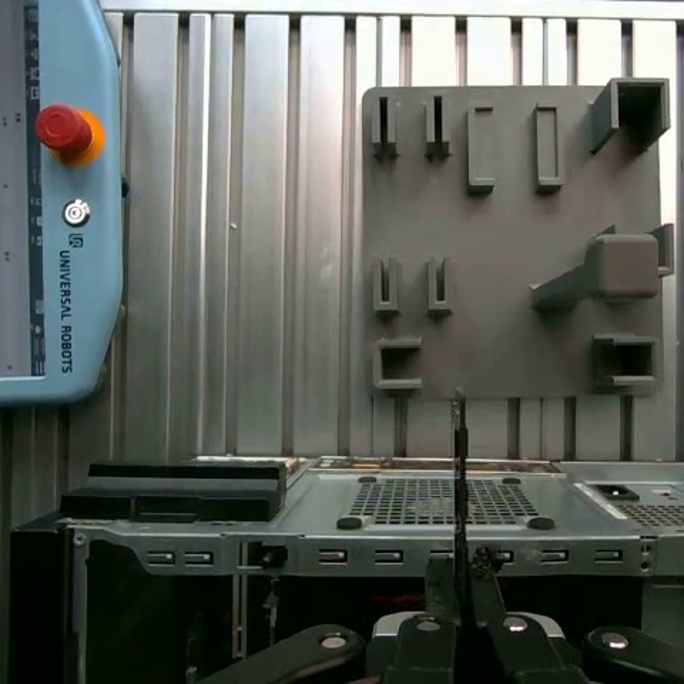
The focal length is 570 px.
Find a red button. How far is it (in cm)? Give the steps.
Location: (61, 128)
Edges: (51, 149), (76, 111)
Size in pixels = √((76 − 51)² + (149 − 111)²) = 45 px
True size ≈ 2.8 cm
Distance from the camera = focal length × true size ÷ size in pixels = 570 × 2.8 ÷ 45 = 35.5 cm
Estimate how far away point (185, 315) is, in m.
0.395
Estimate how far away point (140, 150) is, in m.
0.395
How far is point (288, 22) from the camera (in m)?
0.401
